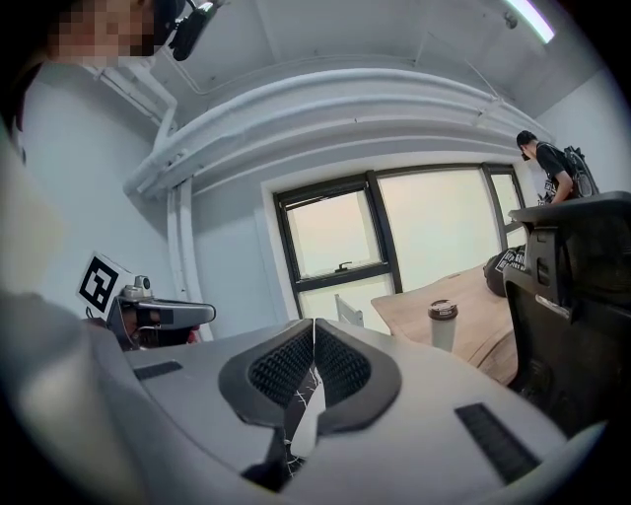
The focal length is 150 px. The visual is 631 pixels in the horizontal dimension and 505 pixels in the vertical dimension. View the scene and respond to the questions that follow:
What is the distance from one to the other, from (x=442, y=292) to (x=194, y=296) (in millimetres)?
1690

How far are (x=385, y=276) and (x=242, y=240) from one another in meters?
1.24

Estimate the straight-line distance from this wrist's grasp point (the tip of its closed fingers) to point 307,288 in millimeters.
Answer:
1229

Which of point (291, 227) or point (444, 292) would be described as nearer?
point (444, 292)

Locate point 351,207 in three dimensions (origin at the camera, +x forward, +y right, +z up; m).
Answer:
(1.333, 0.317, 0.376)

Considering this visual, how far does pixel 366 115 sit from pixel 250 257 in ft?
4.19

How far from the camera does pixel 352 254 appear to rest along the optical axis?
4.399 ft

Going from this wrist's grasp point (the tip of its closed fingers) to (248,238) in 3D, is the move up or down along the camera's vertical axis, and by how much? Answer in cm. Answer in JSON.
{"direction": "up", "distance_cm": 12.9}

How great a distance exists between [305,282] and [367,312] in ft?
2.08

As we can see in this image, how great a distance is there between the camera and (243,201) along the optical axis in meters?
1.08

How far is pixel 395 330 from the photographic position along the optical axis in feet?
1.84

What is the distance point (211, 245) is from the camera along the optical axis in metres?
1.09

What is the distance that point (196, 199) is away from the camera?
44.67 inches

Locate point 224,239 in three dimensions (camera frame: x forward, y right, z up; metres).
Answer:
(1.083, -0.744, 0.073)

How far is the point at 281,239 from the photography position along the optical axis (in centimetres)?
129.9

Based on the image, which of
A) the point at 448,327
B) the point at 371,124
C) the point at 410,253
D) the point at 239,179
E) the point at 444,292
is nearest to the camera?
the point at 448,327

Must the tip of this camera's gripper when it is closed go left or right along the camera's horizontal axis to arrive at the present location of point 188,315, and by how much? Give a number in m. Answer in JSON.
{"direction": "left", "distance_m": 0.142}

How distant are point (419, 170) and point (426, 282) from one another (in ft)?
3.63

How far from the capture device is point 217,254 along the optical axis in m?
1.08

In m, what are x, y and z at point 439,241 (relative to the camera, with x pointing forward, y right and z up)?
(1.216, 1.188, 0.070)

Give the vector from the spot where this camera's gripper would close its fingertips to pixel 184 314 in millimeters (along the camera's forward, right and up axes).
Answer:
(22, -144, -22)

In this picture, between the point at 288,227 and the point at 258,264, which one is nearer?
the point at 258,264

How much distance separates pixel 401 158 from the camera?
104.8 cm

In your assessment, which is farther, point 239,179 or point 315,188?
point 315,188

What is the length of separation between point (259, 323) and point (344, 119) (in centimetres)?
155.1

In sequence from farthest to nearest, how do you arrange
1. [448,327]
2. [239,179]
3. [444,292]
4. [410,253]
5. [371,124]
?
[410,253] > [239,179] > [371,124] > [444,292] > [448,327]

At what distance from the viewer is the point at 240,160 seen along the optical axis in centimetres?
104.0
